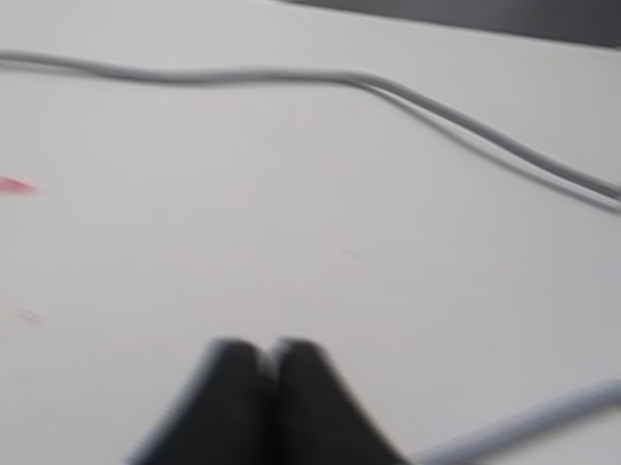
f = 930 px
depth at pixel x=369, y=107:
23.0 inches
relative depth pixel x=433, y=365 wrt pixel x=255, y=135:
-5.7 inches
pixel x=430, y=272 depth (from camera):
17.6 inches
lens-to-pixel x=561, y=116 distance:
23.7 inches
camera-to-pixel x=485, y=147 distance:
22.0 inches
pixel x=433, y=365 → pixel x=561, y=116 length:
10.5 inches
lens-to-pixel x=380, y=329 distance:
16.1 inches
